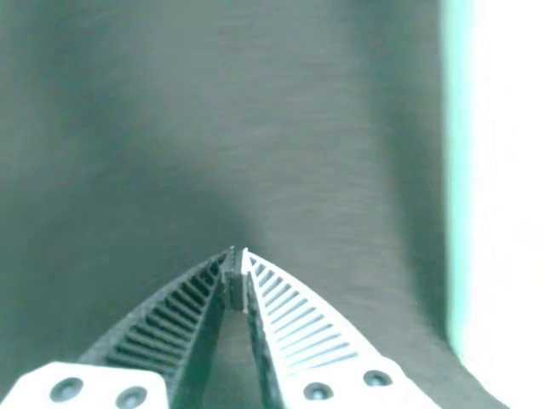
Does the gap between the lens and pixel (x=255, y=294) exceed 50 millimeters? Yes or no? yes
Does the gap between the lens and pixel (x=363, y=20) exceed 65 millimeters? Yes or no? yes
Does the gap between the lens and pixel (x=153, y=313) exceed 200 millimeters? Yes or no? no
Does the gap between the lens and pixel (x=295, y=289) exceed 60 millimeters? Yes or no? yes
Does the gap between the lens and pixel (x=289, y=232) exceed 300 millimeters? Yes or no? no
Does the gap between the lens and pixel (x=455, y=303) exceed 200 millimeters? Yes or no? no
